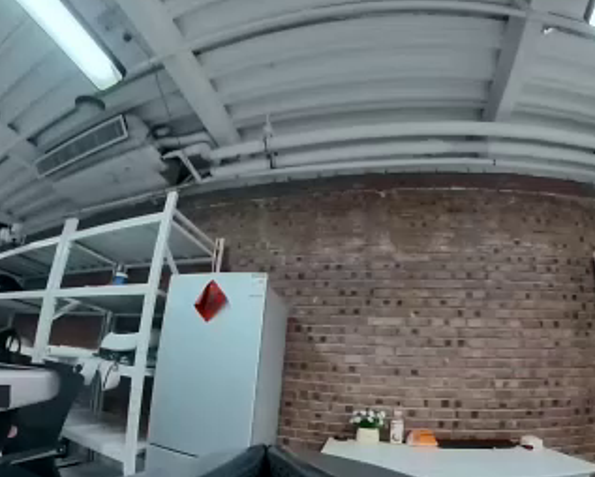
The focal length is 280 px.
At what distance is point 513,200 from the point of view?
6.055 ft

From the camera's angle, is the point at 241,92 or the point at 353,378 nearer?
the point at 353,378

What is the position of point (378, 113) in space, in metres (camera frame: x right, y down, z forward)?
(0.603, -0.946, 2.134)

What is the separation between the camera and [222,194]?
7.903ft

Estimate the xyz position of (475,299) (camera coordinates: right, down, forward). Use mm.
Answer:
(1101, 324, 1591)

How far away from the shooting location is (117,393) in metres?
1.750

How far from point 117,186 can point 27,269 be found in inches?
58.92

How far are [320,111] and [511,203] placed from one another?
151.2 cm

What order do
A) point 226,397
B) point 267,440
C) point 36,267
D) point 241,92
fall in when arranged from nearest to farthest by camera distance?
1. point 226,397
2. point 267,440
3. point 241,92
4. point 36,267

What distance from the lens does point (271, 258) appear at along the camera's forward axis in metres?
2.014

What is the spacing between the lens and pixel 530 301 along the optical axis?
1.509m

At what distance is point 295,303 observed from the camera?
181.5cm

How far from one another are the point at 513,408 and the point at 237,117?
2719 mm

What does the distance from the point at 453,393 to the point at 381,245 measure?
1017 mm

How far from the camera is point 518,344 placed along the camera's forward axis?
1408 mm

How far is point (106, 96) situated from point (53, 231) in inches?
89.19

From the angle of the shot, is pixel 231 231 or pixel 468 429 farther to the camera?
pixel 231 231

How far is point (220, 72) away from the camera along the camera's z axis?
1867mm

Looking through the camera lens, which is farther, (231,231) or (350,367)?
(231,231)

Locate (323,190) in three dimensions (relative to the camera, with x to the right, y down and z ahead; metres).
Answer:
(0.197, -0.361, 2.189)

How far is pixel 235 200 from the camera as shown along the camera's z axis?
7.689 ft

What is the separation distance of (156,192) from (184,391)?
1886 millimetres

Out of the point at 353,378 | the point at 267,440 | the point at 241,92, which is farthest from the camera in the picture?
the point at 241,92
